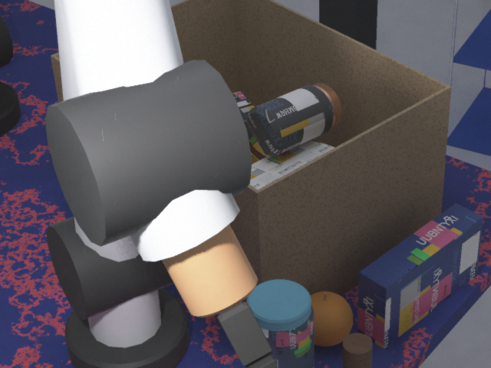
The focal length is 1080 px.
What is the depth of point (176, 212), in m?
0.76
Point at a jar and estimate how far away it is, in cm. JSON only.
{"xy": [285, 321], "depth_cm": 105.1}
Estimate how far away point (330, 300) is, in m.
1.21
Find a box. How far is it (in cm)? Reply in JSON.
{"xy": [418, 274], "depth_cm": 120.8}
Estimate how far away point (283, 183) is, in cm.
112.8
